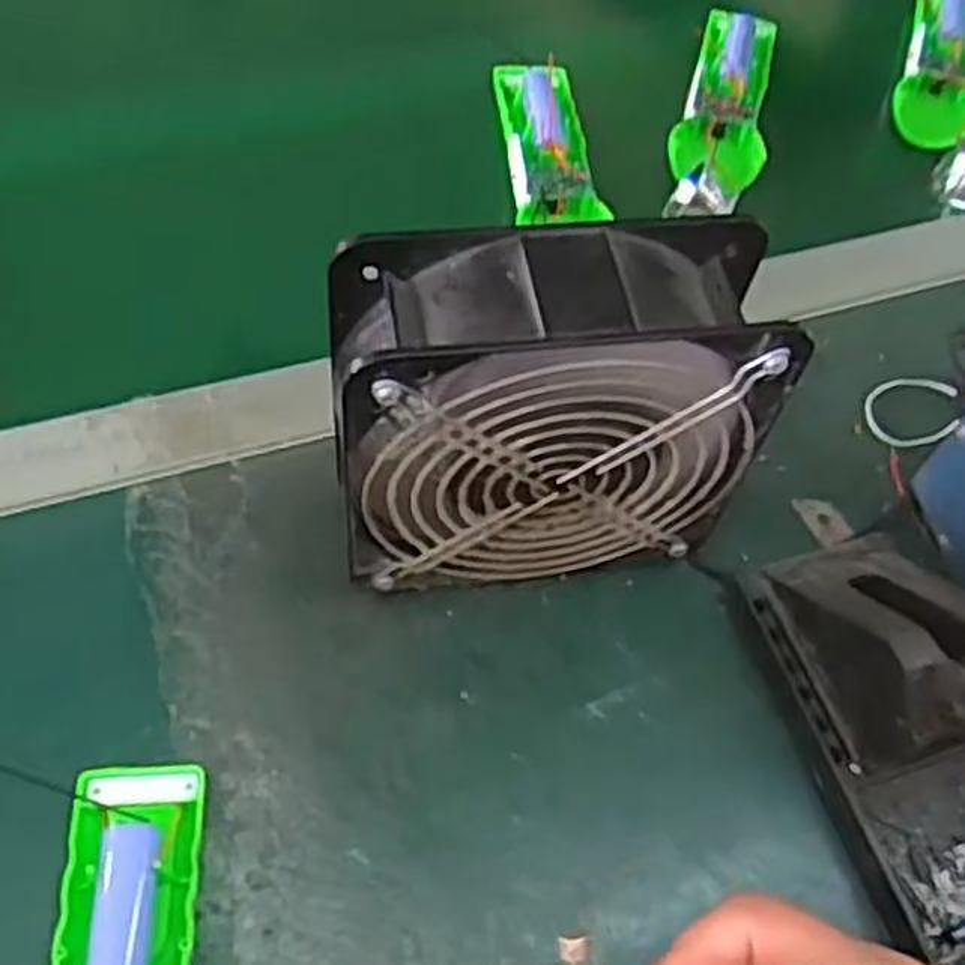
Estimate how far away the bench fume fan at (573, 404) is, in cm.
37.2
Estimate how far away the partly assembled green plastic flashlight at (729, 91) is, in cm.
59.0
